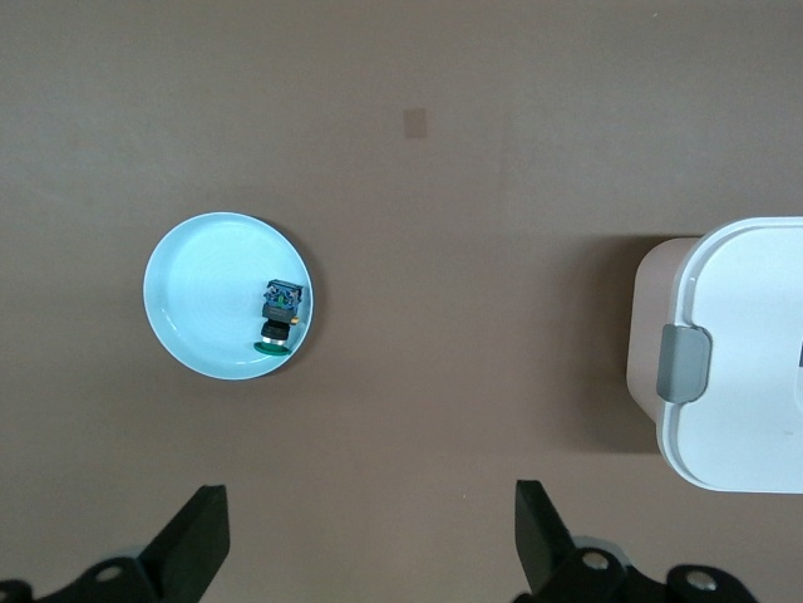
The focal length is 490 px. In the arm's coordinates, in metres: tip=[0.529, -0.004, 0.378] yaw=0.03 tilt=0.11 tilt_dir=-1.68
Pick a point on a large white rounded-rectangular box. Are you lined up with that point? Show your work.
Large white rounded-rectangular box: pixel (715, 358)
Going straight down, the gripper lands at: (401, 294)
Error right in the image ~ 0.257 m
Error up in the image ~ -0.031 m
Image right, in the arm's axes = (cos(yaw), sin(yaw)) = (cos(0.03), sin(0.03)) = (1.000, 0.030)
Image up, in the arm's axes = (-sin(yaw), cos(yaw)) = (-0.030, 1.000)
Move = error right * image right + error up * image up = 0.257 * (1.000, 0.030) + (-0.031) * (-0.030, 1.000) = (0.258, -0.023) m
New position = tip + move = (0.529, -0.004) + (0.258, -0.023) = (0.787, -0.027) m
Distance to move = sqrt(0.258**2 + (-0.023)**2) = 0.259 m
Lined up (within 0.02 m)? 0.259 >= 0.02, so no
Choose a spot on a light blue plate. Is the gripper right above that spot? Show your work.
Light blue plate: pixel (210, 269)
Going straight down, the gripper lands at: (401, 294)
Error right in the image ~ -0.211 m
Error up in the image ~ 0.032 m
Image right, in the arm's axes = (cos(yaw), sin(yaw)) = (cos(0.03), sin(0.03)) = (1.000, 0.030)
Image up, in the arm's axes = (-sin(yaw), cos(yaw)) = (-0.030, 1.000)
Move = error right * image right + error up * image up = -0.211 * (1.000, 0.030) + 0.032 * (-0.030, 1.000) = (-0.212, 0.026) m
New position = tip + move = (0.529, -0.004) + (-0.212, 0.026) = (0.317, 0.022) m
Distance to move = sqrt((-0.212)**2 + 0.026**2) = 0.214 m
Lined up (within 0.02 m)? 0.214 >= 0.02, so no
